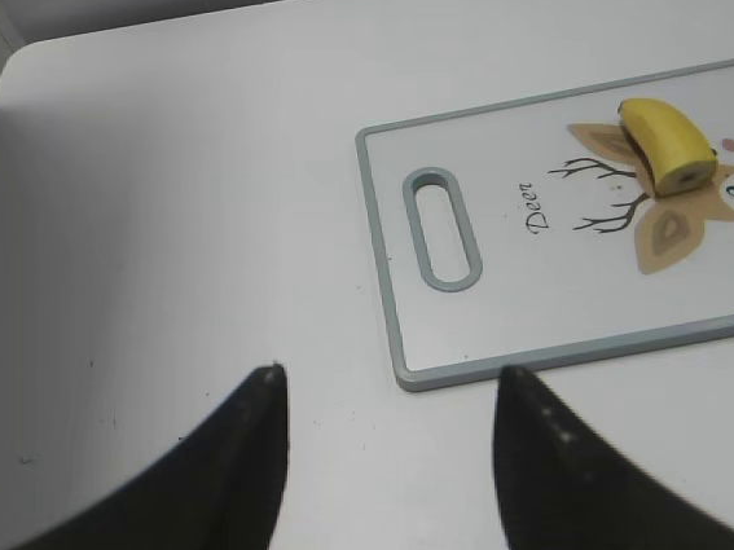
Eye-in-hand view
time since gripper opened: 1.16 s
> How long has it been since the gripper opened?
It has been 1.16 s since the gripper opened.
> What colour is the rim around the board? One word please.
Grey
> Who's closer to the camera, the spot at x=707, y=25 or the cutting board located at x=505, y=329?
The cutting board located at x=505, y=329
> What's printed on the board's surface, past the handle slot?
a deer with antlers and the word "Deer"
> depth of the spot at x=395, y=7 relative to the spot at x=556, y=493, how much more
49.3 centimetres
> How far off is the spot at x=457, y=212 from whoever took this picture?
42.9 centimetres
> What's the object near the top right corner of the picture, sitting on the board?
a toy banana
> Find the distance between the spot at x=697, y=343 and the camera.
36.1 centimetres
